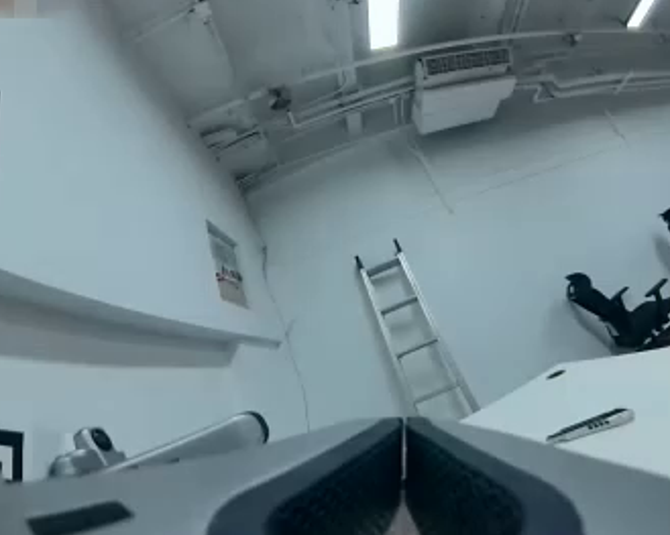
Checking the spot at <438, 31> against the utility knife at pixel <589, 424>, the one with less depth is the utility knife at pixel <589, 424>.
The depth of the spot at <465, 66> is 2.3 meters.
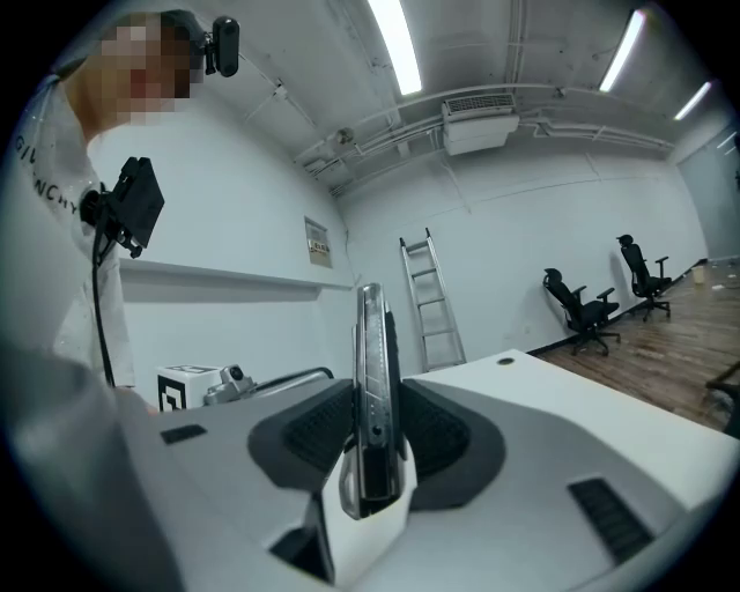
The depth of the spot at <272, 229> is 1.3 meters.
